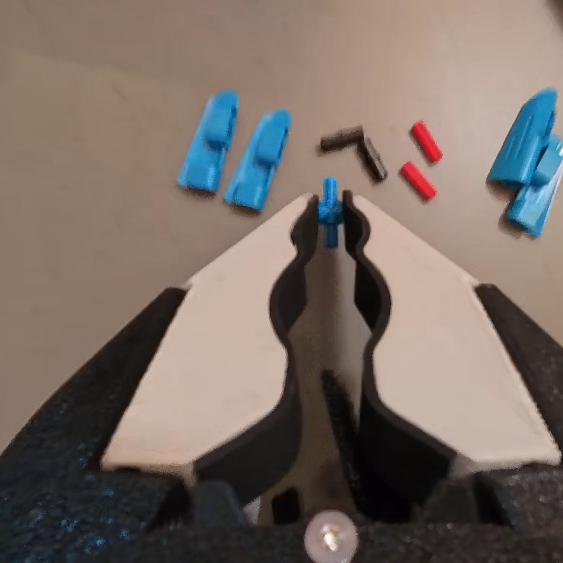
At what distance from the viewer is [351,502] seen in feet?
0.536

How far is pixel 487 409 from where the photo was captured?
0.224 ft

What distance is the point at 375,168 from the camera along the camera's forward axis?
16.1 cm

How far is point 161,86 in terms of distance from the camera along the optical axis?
0.172 metres

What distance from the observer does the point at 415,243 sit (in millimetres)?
105

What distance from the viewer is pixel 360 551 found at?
5.3 cm

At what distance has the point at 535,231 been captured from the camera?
15.7cm
